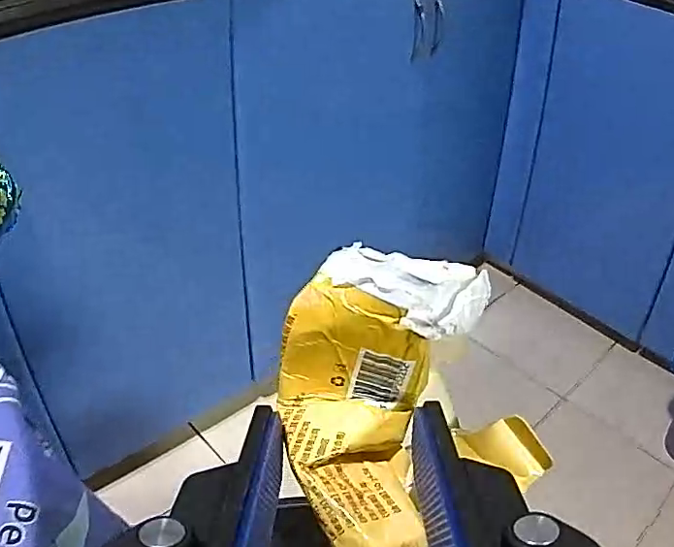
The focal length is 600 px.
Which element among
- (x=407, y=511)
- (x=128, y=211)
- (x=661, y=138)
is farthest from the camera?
(x=661, y=138)

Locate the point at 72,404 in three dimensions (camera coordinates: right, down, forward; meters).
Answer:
(-0.391, 0.194, 0.804)

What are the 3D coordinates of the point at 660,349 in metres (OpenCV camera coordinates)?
(0.716, 0.170, 1.173)

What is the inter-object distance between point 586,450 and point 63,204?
971 millimetres

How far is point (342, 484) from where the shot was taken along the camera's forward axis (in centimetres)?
11.9

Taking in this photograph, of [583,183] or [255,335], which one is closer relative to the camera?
[255,335]

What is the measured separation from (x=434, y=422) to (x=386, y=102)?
90.9cm

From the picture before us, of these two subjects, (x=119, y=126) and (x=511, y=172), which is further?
(x=511, y=172)

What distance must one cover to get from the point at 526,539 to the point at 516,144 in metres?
1.311

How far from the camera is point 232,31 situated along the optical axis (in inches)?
28.00

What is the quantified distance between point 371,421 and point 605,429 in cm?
111.1

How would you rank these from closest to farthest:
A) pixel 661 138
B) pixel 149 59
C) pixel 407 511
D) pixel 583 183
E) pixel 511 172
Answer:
pixel 407 511, pixel 149 59, pixel 661 138, pixel 583 183, pixel 511 172

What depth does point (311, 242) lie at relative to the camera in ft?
3.302

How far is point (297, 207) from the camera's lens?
0.942 meters

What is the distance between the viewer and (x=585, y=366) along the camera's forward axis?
1.214 m

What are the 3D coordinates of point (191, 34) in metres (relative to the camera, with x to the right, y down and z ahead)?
(-0.179, -0.293, 0.675)

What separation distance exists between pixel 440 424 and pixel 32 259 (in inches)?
26.72

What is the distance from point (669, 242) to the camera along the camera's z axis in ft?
3.520

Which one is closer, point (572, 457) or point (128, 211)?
point (128, 211)

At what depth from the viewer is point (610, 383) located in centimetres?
116.5

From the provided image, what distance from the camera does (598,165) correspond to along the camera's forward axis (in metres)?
1.140

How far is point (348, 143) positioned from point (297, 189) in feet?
0.380

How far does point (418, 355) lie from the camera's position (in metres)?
0.116
